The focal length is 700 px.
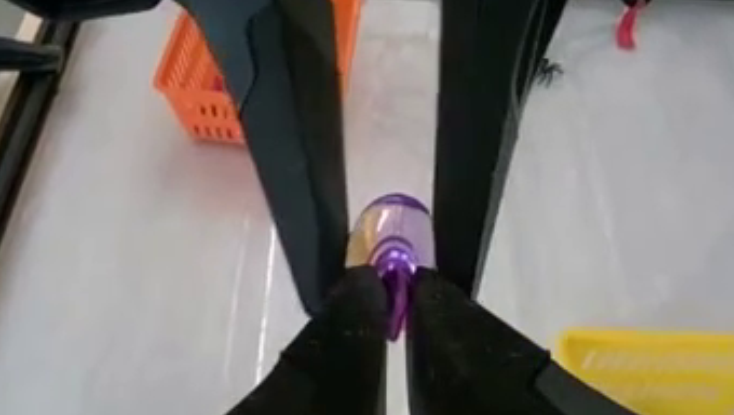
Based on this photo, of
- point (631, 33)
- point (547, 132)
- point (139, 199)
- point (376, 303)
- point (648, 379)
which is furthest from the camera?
point (631, 33)

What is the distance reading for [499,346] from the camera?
7.9 centimetres

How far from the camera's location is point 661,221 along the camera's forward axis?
439 mm

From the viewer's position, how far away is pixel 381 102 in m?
0.480

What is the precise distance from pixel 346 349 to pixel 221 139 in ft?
1.234

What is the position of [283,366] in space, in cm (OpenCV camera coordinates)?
(-0.9, 1.6, 7.3)

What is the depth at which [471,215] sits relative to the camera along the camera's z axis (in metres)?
0.109

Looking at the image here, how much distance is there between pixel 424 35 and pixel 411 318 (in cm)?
45.8

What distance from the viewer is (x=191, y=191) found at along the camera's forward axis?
422 mm

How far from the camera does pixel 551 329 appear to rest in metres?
0.388

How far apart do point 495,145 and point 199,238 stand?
12.54 inches

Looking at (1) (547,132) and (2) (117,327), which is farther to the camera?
(1) (547,132)

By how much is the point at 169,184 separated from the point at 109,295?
0.263ft

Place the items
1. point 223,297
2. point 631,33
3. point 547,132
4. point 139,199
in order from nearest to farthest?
point 223,297, point 139,199, point 547,132, point 631,33

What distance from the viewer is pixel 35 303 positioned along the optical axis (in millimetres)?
369

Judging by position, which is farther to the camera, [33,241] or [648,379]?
[33,241]

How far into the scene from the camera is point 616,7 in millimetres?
566

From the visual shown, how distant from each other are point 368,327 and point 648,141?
442 mm

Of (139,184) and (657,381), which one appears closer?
(657,381)

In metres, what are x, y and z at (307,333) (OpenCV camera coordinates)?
(-0.007, 0.015, 0.082)

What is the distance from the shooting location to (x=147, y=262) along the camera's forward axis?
1.282 feet

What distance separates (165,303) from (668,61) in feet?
1.321

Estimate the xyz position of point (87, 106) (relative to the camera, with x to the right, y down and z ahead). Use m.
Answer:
(-0.188, -0.067, 0.456)
